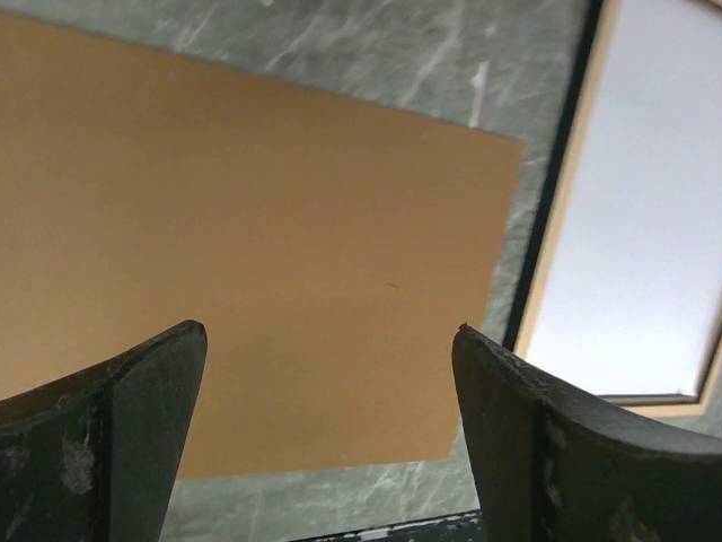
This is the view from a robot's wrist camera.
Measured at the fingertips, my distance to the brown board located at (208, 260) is 22 centimeters.
